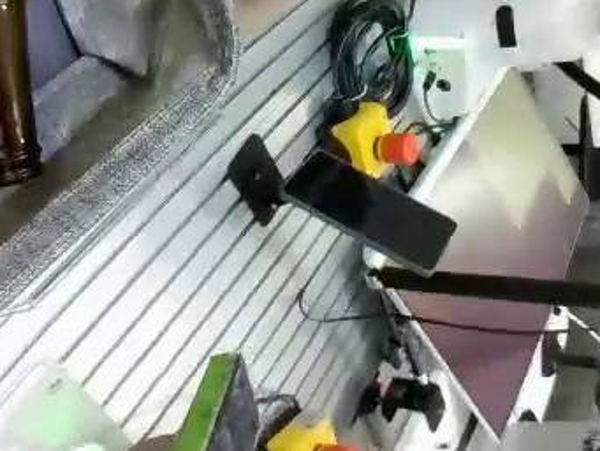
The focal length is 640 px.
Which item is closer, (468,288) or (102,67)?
(102,67)

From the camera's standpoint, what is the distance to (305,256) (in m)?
0.722

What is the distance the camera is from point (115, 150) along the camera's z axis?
0.801 ft

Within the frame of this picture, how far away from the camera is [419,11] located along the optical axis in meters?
0.848

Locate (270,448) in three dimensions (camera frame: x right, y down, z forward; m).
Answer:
(-0.032, 0.233, 0.641)

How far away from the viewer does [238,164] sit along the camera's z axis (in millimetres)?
618

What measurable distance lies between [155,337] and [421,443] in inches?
15.64

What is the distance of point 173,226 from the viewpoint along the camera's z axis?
21.91 inches

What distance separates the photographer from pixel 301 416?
683mm

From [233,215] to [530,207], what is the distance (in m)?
0.623

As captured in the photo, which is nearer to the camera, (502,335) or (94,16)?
(94,16)

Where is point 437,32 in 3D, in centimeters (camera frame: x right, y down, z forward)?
(18.8, -26.2, 83.1)

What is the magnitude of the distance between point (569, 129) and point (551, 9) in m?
1.931

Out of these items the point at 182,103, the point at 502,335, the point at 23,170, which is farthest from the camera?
the point at 502,335

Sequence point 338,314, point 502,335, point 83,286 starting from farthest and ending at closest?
point 502,335
point 338,314
point 83,286

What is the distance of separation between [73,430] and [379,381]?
0.486 metres

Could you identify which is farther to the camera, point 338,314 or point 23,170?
point 338,314

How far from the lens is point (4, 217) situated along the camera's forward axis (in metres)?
0.249

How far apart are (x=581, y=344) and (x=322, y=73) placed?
1.078 metres

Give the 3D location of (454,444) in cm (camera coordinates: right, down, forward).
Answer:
(22.0, 31.6, 86.1)

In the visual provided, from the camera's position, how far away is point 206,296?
0.598 m

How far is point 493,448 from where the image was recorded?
1.004 m
